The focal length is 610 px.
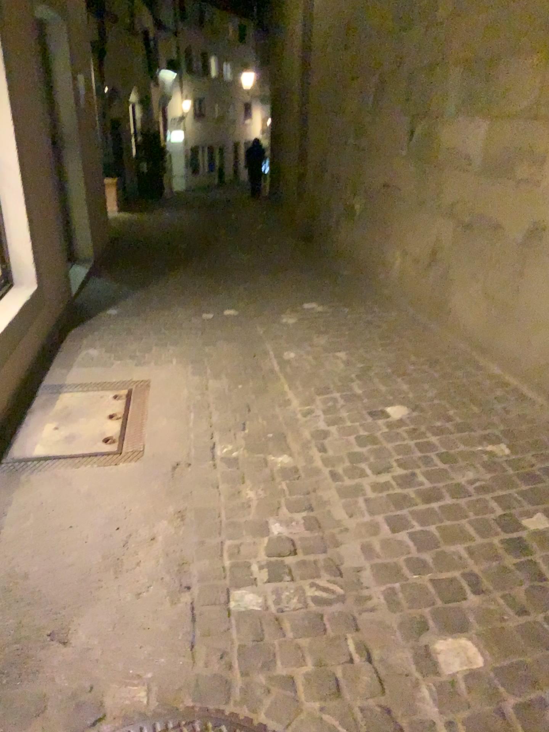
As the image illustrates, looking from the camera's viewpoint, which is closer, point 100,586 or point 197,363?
point 100,586

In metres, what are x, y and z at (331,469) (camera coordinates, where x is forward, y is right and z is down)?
(2.46, 0.24, 0.45)

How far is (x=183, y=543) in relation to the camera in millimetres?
2021

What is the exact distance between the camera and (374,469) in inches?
96.3

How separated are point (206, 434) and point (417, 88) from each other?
10.4 ft

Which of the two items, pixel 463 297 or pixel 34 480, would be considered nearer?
pixel 34 480

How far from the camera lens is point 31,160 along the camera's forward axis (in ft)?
11.4

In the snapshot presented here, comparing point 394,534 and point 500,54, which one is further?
point 500,54

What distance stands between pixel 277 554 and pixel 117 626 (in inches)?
21.5

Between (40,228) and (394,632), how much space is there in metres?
3.00

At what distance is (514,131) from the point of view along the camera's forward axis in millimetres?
3150

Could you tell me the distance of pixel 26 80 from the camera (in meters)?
3.31

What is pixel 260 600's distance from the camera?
5.88 feet

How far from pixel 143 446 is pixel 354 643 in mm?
1290

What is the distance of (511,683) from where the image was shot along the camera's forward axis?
152 centimetres

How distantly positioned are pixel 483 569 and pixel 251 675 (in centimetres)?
80

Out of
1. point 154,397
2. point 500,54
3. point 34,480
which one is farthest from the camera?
point 500,54

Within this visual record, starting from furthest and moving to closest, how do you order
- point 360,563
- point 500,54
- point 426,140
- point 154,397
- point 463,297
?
point 426,140 > point 463,297 > point 500,54 > point 154,397 > point 360,563

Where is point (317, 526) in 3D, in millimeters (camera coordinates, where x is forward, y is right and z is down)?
(2127, 155, 591)

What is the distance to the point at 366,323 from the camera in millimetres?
4148

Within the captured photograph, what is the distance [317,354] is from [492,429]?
4.09 feet

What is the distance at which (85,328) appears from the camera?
4.05m

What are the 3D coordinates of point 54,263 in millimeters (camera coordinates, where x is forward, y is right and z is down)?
(3867, -1399, -606)
